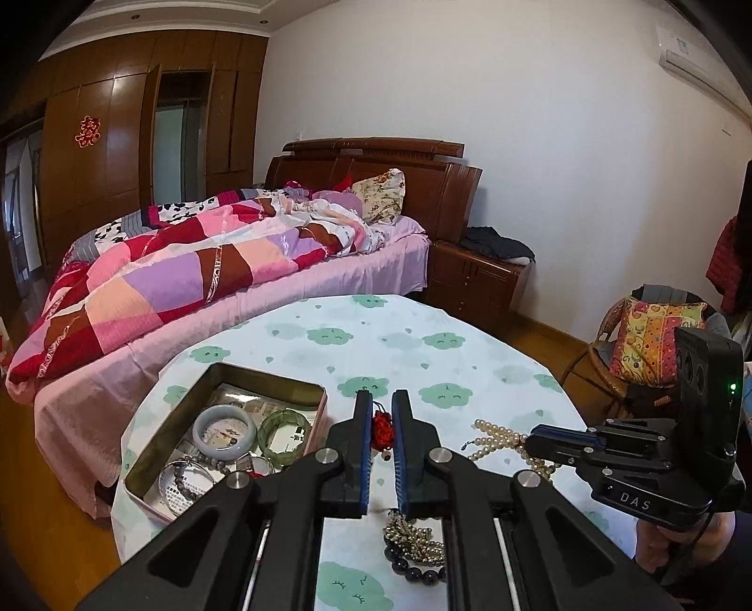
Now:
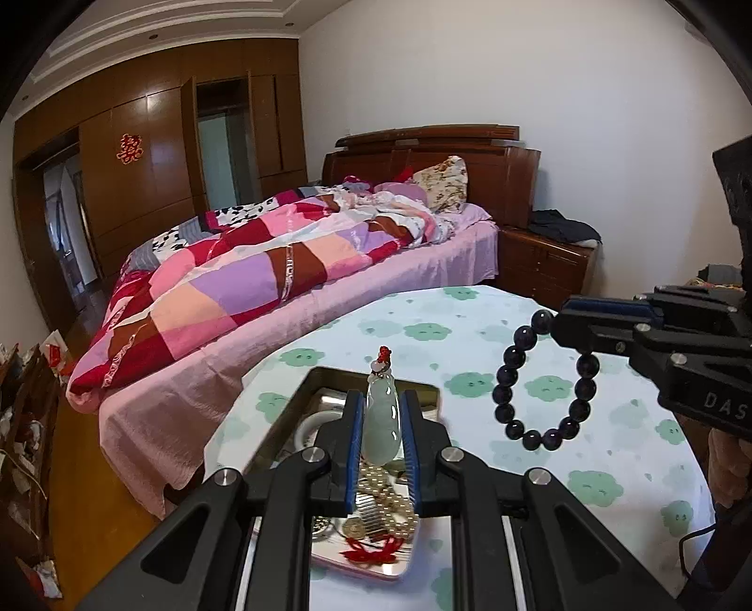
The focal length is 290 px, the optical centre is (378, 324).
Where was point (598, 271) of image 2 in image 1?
[529, 289]
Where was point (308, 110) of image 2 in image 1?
[263, 111]
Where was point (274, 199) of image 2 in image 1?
[215, 198]
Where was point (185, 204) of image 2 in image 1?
[131, 195]
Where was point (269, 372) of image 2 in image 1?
[178, 367]
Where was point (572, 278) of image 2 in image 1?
[500, 293]
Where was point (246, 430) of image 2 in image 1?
[153, 419]
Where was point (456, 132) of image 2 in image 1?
[401, 146]
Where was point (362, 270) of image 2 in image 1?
[287, 275]
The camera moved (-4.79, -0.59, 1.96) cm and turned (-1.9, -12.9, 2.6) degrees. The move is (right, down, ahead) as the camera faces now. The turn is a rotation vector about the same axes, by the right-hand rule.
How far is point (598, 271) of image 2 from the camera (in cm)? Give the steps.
In image 1: (529, 289)
Lens distortion: too large to triangulate
Estimated depth ~ 135.9 cm
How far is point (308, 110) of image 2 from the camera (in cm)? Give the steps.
In image 1: (263, 111)
Lens distortion: too large to triangulate
Estimated depth ~ 266.4 cm
